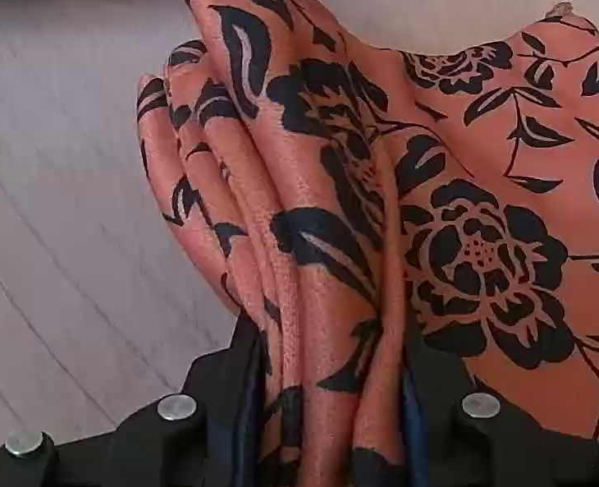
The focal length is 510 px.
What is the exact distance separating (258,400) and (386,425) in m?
0.024

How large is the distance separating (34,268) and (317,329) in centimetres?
19.2

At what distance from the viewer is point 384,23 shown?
543 mm

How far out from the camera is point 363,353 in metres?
0.092

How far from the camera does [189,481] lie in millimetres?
72

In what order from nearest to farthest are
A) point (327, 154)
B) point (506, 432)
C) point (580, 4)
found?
point (506, 432)
point (327, 154)
point (580, 4)

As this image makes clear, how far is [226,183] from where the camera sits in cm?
11.7

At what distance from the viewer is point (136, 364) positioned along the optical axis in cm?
21.5

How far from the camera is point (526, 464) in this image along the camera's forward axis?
0.212 ft

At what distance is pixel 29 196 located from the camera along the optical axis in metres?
0.254

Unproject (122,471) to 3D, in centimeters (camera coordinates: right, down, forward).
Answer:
(-2.6, 3.4, 6.6)

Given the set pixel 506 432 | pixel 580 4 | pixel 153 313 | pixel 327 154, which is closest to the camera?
pixel 506 432

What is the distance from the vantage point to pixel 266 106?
110 mm

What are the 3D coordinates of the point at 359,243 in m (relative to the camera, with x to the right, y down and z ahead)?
(0.012, 0.000, 0.101)

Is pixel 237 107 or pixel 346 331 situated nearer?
pixel 346 331

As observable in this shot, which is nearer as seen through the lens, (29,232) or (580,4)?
(29,232)

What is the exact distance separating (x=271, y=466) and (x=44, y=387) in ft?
0.503

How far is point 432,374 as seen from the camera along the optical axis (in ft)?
0.298

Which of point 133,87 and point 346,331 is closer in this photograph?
point 346,331

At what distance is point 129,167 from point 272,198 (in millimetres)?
216

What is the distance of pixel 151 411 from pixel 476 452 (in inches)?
2.12

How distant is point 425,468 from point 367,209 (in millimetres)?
58

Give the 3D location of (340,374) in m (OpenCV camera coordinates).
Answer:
(0.007, 0.024, 0.089)
